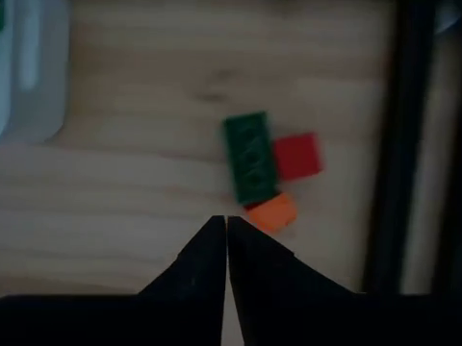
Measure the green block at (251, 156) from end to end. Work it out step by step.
Actual size ≈ 6.4 cm
Opposite edges: (243, 116), (260, 201)
Size in pixels = sqrt((260 - 243)^2 + (201 - 116)^2) = 87 px
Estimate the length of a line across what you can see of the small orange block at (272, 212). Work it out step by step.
Actual size ≈ 2.3 cm
Opposite edges: (267, 201), (281, 229)
Size in pixels = sqrt((281 - 267)^2 + (229 - 201)^2) = 31 px
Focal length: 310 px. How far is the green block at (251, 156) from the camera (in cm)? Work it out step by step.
Distance from the camera = focal length * actual size / size in pixels = 310 * 6.4 / 87 = 22.8 cm
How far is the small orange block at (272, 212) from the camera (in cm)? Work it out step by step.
Distance from the camera = focal length * actual size / size in pixels = 310 * 2.3 / 31 = 23.0 cm
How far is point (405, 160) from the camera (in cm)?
23.0
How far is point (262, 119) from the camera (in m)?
0.23
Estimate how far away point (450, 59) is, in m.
0.23
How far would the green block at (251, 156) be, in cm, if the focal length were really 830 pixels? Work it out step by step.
Distance from the camera = focal length * actual size / size in pixels = 830 * 6.4 / 87 = 61.1 cm
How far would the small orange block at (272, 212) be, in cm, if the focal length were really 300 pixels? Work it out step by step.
Distance from the camera = focal length * actual size / size in pixels = 300 * 2.3 / 31 = 22.3 cm
